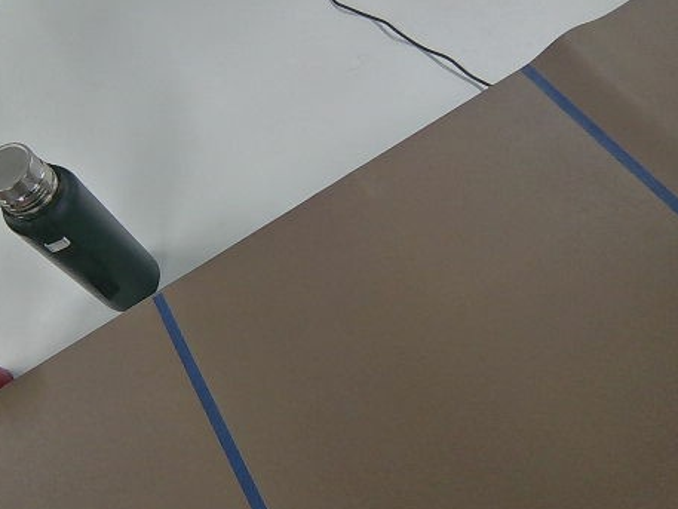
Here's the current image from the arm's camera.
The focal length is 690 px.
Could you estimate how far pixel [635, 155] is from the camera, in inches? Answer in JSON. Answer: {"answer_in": 23.1}
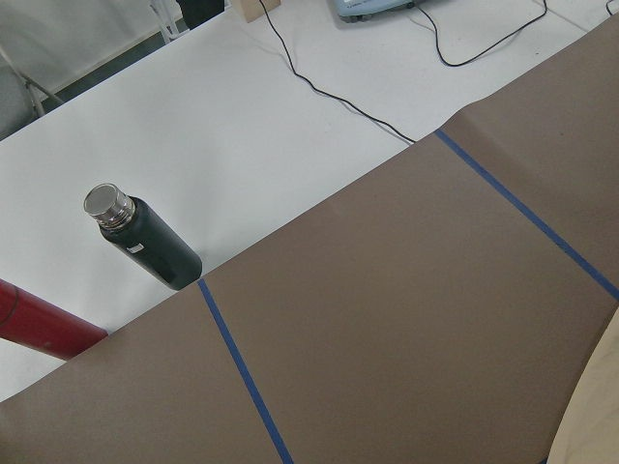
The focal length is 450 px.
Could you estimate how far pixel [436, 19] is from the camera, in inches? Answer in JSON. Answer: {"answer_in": 36.2}
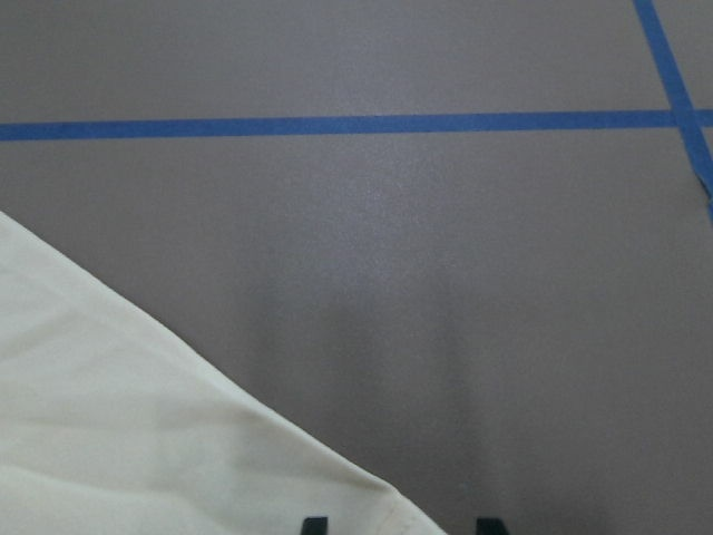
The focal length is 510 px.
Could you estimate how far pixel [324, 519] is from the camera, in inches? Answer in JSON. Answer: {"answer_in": 6.3}
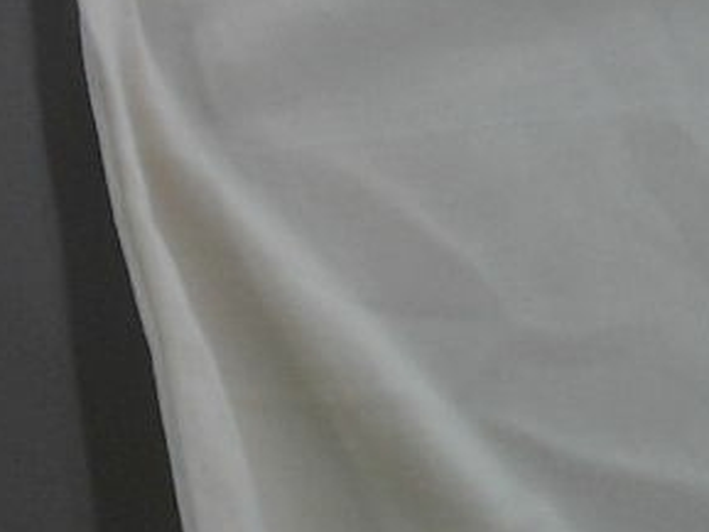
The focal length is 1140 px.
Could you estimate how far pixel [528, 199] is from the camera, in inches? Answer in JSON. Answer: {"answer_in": 8.1}
